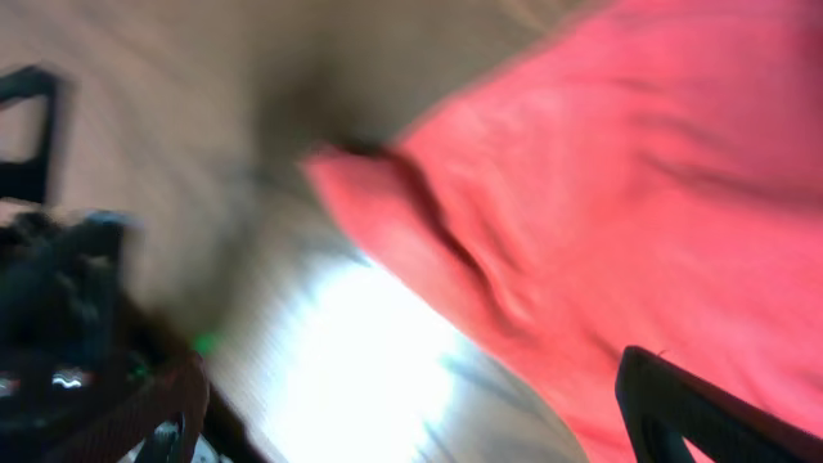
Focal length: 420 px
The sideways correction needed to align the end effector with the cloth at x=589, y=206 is 4.5 in to the right.
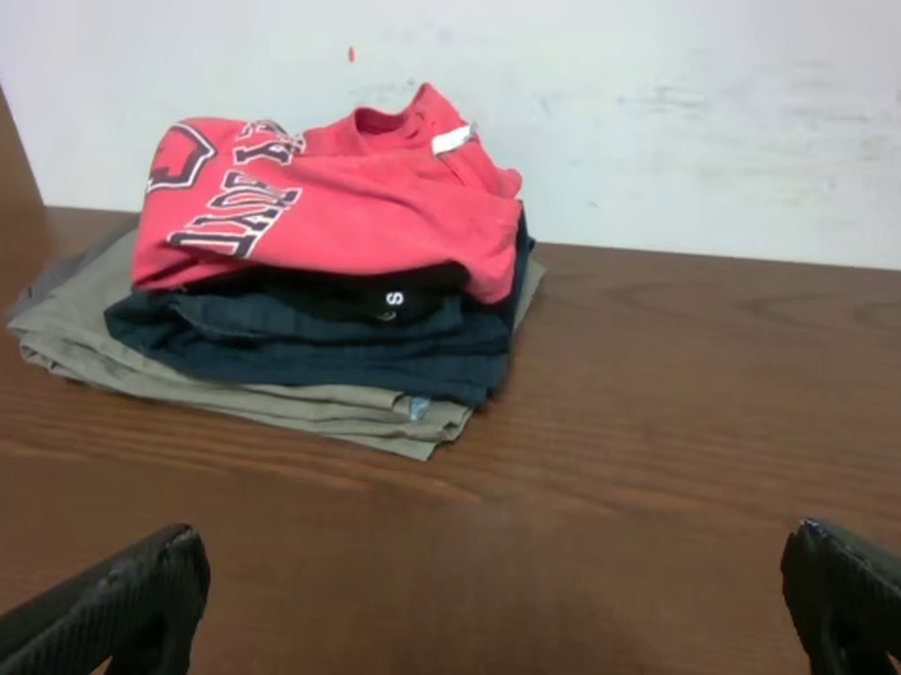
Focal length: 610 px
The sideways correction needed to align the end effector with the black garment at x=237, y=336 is 5.9 in to the left.
